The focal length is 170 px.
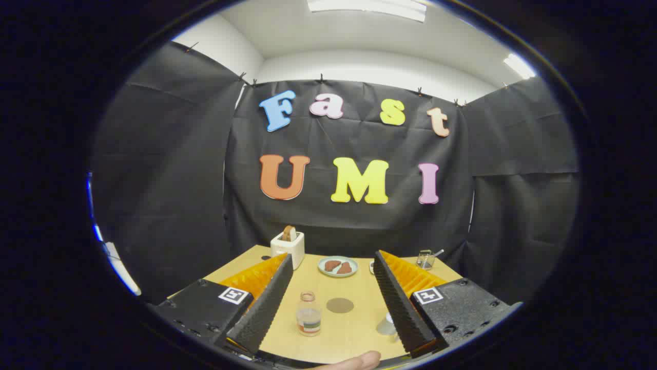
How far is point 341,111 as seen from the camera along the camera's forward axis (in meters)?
1.015

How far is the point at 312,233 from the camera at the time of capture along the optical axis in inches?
38.07

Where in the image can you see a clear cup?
(387,325)

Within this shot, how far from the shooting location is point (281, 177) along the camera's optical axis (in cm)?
99.6

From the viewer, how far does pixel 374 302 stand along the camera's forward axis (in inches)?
17.52

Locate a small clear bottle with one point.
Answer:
(309, 314)

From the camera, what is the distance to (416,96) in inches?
40.17

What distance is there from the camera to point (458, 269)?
92.2 cm

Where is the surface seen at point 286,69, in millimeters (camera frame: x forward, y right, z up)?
(1023, -407, 1195)

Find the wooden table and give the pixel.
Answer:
[354,334]

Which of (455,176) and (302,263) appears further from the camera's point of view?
(455,176)

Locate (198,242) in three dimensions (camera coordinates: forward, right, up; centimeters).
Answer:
(71.1, -79.7, -34.4)

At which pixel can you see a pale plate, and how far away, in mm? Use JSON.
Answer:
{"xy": [337, 266], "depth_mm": 737}

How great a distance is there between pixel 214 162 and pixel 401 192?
1.194 m

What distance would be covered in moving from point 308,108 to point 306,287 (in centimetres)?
117.6

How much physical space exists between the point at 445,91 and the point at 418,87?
0.323m

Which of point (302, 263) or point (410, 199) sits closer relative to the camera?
point (302, 263)

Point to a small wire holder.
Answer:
(425, 258)

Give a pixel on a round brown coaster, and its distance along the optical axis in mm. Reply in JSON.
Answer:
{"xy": [340, 305], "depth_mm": 428}

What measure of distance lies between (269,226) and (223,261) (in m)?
0.473

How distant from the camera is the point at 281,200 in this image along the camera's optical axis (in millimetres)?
985

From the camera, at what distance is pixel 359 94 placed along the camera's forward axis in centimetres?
101.7

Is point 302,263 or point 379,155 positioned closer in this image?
point 302,263
